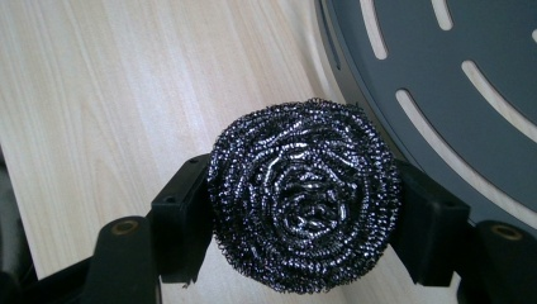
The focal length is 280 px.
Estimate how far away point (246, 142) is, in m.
0.067
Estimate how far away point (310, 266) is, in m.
0.067
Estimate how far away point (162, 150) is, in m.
0.183
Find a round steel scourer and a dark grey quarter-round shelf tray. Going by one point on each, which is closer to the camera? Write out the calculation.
Round steel scourer: pixel (303, 179), depth ≈ 6.1 cm
Dark grey quarter-round shelf tray: pixel (433, 60), depth ≈ 16.2 cm
Depths: 6.1 < 16.2
Closer to the camera: round steel scourer
